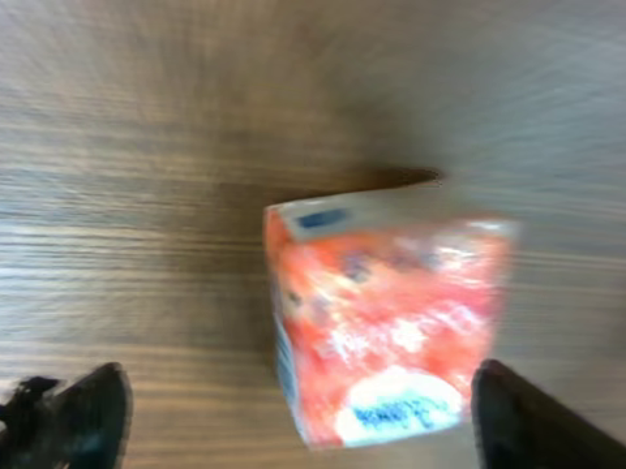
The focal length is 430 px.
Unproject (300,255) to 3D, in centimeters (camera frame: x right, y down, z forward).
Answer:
(-0.3, 0.5, 9.1)

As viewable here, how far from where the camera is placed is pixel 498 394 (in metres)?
0.083

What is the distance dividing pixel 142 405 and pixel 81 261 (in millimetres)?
58

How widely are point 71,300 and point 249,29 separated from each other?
85 millimetres

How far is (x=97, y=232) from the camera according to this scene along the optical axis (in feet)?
0.351

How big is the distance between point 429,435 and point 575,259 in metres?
0.093

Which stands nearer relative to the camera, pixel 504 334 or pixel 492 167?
pixel 492 167

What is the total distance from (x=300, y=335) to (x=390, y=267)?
0.026m

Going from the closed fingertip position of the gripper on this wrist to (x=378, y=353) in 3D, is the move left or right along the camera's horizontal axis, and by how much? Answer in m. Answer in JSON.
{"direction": "right", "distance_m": 0.018}

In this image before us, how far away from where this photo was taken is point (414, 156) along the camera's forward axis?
114 mm

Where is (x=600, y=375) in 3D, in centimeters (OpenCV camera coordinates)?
(12.2, 6.0, 18.1)

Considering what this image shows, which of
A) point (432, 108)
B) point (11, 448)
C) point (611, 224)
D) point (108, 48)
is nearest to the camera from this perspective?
point (11, 448)

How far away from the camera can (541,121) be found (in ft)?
0.381

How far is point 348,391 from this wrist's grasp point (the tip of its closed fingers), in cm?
1.6

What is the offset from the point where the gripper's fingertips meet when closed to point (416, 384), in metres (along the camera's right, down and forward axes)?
(0.029, 0.004, 0.012)

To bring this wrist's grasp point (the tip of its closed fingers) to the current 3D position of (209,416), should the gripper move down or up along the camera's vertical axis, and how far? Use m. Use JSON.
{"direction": "down", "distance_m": 0.030}

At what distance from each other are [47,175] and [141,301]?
0.137 ft

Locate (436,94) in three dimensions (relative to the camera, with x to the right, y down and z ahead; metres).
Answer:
(0.031, -0.035, 0.107)

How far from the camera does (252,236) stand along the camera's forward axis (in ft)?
0.380

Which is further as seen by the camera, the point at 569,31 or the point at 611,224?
the point at 611,224

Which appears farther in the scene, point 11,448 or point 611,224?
point 611,224

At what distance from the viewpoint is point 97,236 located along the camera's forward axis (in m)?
0.107

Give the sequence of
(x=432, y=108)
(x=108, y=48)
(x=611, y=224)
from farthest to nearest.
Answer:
(x=611, y=224)
(x=432, y=108)
(x=108, y=48)

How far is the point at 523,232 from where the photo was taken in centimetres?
13.4

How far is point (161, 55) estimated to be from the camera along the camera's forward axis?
0.298 feet

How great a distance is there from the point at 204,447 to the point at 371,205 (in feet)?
0.368

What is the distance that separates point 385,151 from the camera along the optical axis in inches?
4.39
